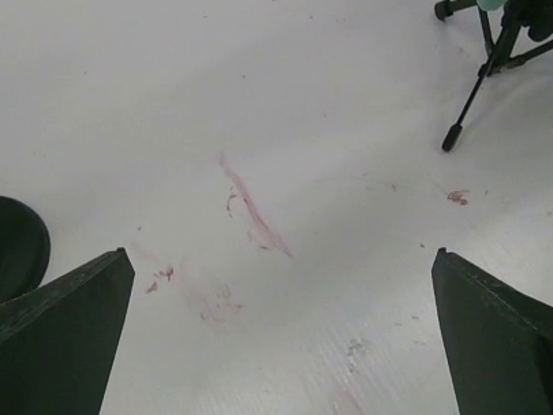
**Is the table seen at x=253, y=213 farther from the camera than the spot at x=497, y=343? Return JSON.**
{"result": true}

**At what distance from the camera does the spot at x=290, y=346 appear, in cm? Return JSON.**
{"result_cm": 37}

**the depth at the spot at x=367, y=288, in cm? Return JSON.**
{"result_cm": 39}

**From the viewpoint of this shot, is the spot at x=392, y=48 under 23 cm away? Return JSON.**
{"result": false}

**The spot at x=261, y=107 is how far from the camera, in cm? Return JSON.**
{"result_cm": 47}

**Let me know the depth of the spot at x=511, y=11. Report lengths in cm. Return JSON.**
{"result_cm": 38}

